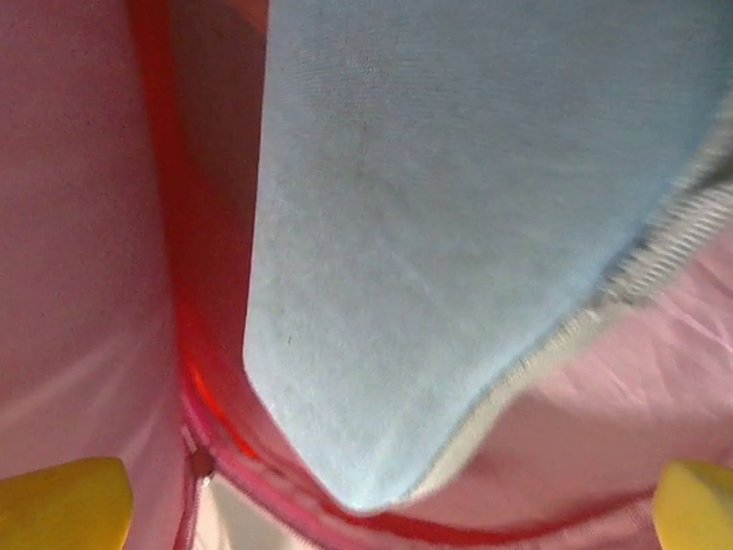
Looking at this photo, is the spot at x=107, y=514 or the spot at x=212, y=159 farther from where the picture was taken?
Farther: the spot at x=212, y=159
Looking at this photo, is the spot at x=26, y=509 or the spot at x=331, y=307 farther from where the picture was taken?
Farther: the spot at x=331, y=307
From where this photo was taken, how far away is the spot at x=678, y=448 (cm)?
Maybe 11.7 cm.
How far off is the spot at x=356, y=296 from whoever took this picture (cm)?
That's 12.3 cm.
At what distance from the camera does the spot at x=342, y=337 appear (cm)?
13.1 cm, roughly.
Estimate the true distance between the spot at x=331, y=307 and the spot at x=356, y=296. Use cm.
roughly 1.0 cm
